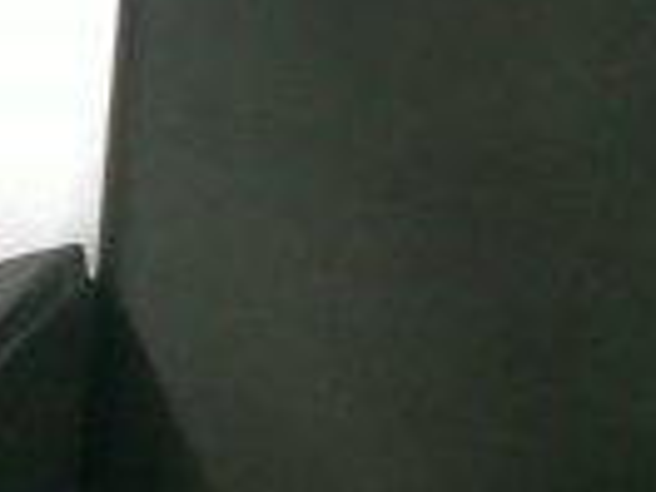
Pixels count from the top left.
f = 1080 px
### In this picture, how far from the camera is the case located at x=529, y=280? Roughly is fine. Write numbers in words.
Eight centimetres.

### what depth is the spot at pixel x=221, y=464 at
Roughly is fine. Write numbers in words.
Nine centimetres.

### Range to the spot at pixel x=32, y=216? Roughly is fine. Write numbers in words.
Eleven centimetres.

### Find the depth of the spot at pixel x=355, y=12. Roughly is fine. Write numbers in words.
Nine centimetres.

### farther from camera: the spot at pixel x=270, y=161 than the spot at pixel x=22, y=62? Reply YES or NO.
NO.

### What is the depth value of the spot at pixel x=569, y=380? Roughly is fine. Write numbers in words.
Eight centimetres.

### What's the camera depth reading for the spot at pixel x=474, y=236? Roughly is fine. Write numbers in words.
Nine centimetres.

